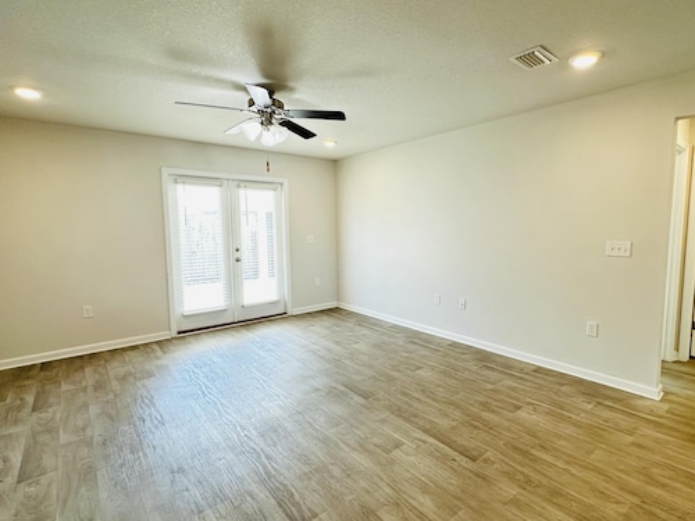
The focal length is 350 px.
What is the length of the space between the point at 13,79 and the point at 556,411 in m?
4.76

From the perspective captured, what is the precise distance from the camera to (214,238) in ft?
16.4

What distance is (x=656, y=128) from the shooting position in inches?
97.9

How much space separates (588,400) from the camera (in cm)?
263

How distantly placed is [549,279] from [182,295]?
4438 millimetres

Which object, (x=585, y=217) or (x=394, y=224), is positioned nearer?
(x=585, y=217)

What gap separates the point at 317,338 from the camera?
4528mm

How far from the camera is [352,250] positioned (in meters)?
5.84

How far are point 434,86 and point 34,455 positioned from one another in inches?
148

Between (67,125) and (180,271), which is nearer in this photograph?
(67,125)

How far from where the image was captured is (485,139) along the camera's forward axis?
3674 millimetres

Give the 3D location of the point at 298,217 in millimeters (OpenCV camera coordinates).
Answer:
(-750, -693, 5688)

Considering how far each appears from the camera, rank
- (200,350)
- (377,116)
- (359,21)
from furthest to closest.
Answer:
(200,350)
(377,116)
(359,21)

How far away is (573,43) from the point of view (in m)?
2.01

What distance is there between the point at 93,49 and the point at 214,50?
729mm

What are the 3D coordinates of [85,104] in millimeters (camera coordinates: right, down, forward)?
(-2325, -1401, 3366)

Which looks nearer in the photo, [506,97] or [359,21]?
[359,21]

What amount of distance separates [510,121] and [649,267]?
6.12ft

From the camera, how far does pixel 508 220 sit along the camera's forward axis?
3535 millimetres

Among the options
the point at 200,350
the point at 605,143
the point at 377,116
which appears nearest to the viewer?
the point at 605,143

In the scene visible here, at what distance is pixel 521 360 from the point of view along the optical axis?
11.4 ft

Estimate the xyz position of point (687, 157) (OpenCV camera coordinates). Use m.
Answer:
(3.31, -1.00, 3.09)

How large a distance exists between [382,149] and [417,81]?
7.78ft
